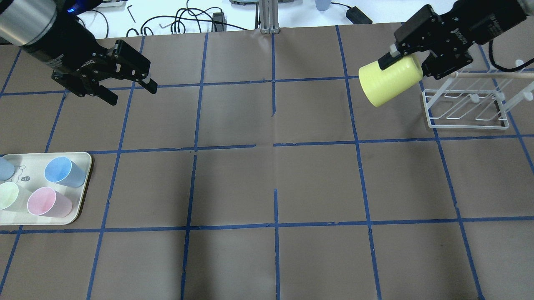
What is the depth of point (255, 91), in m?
0.970
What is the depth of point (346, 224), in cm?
77.4
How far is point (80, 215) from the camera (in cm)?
82.8
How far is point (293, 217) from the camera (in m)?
0.795
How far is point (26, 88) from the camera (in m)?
1.032
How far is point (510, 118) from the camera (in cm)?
87.1
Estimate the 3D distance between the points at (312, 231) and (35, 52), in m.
0.671
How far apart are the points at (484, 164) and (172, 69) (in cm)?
102.9
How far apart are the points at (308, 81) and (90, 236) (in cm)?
80.0
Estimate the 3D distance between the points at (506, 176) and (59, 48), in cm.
104.4
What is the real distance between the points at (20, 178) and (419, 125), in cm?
121.5
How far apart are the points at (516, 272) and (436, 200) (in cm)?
23.5
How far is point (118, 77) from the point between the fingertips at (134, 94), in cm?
7.1
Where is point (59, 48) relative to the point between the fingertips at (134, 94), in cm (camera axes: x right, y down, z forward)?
-3.2, -3.4, -14.2
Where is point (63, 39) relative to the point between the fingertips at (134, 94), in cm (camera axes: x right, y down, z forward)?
-2.6, -4.5, -14.4
